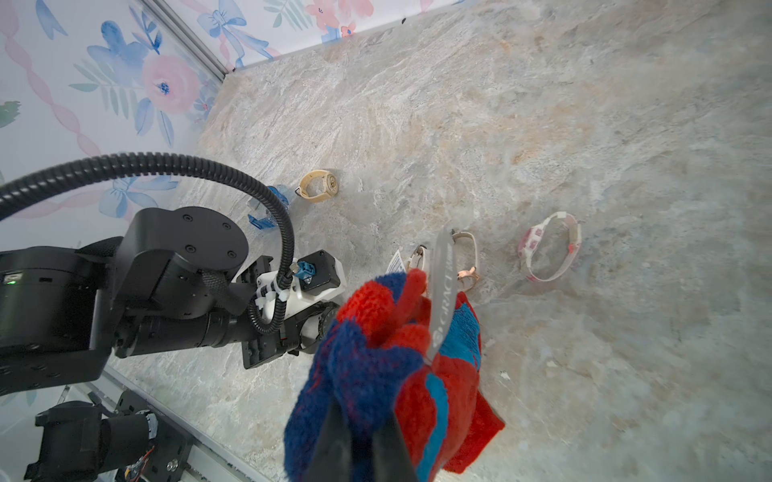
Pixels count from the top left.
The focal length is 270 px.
If we want the tan watch at [328, 179] and the pink-and-white watch at [526, 248] less likely to touch, which way should the tan watch at [328, 179] be nudged sideways in the picture, right or left?
[a] right
[b] left
[b] left
If the tan watch at [328, 179] and the pink-and-white watch at [526, 248] swapped places, on which side of the pink-and-white watch at [526, 248] would the tan watch at [328, 179] then be in the image, right or left?
[a] right
[b] left
[a] right
